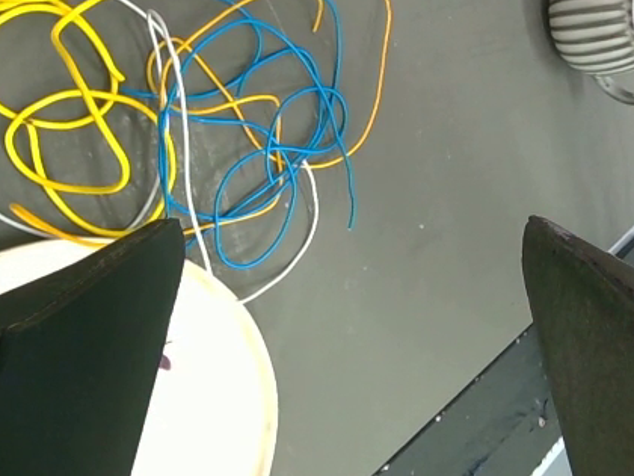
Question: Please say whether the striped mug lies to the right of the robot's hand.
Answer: yep

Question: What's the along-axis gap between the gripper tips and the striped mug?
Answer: 28.3 centimetres

